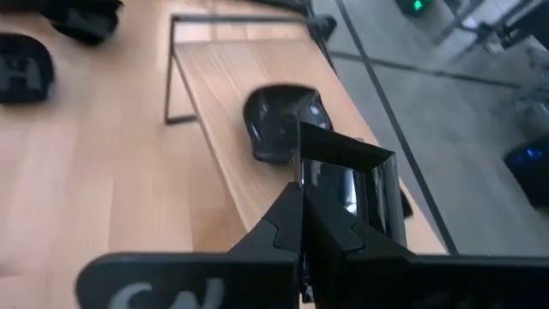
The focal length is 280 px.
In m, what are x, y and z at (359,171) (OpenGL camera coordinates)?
(0.043, -0.009, -0.142)

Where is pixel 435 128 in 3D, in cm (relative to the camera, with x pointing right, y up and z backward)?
(131.3, 20.8, -226.4)

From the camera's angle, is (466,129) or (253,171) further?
(466,129)

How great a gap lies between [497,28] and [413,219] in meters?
3.75

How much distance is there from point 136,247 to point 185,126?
18.2cm

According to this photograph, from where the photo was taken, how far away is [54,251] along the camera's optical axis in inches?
11.56

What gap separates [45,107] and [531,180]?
3096mm

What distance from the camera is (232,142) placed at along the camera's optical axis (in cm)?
26.3

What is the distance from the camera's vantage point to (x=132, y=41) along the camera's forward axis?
50.3 cm

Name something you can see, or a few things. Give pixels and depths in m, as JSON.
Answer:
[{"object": "glossy square black plate", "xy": [346, 184], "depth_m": 0.135}]

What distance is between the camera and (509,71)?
3.22 meters

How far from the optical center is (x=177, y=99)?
0.45 m

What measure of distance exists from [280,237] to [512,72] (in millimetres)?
4309

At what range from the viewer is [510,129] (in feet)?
8.82

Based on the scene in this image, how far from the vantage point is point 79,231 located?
311mm

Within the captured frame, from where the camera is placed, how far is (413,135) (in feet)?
6.96

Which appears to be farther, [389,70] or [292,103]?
[389,70]

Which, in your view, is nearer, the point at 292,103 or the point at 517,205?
the point at 292,103
